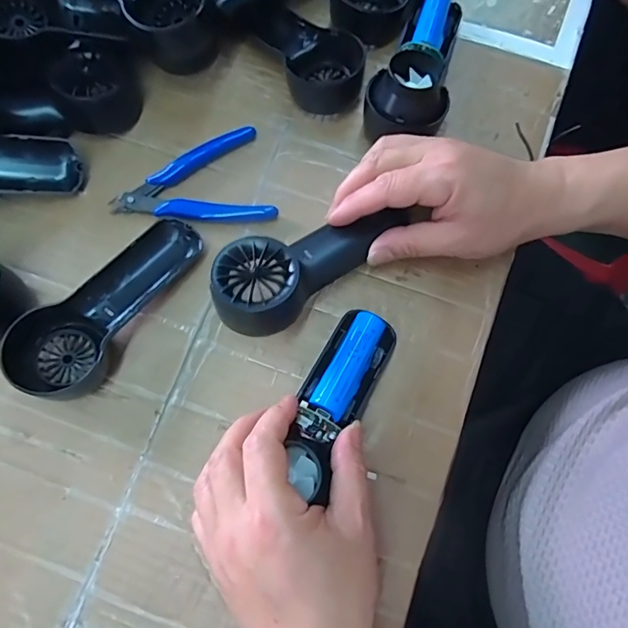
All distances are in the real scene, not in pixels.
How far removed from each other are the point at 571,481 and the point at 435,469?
8.4 cm

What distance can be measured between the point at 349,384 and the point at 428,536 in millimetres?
115

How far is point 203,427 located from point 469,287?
0.216 m

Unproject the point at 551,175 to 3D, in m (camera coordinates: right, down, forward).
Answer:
(0.155, -0.090, 0.305)

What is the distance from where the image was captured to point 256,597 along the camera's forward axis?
22.4 cm

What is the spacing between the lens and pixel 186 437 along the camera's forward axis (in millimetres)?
318

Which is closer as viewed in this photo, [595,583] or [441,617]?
[595,583]

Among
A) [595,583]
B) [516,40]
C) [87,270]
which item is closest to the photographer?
[595,583]

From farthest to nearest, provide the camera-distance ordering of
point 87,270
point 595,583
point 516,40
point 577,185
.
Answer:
point 516,40 > point 87,270 > point 577,185 > point 595,583

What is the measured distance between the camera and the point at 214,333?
33.4cm

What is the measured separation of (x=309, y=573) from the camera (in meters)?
0.217

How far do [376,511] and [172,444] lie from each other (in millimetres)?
144

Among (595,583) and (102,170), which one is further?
(102,170)

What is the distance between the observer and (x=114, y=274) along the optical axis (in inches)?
13.07

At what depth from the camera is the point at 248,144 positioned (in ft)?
1.230

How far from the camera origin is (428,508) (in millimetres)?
310

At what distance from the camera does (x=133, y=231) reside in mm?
352

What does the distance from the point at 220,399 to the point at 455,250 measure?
7.48 inches

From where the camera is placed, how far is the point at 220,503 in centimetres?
25.0

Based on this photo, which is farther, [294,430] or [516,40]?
[516,40]

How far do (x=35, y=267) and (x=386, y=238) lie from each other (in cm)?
26.0

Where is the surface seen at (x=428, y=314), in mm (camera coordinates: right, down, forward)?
(84, 0, 339)

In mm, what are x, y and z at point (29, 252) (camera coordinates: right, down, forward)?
(-214, -46, 352)
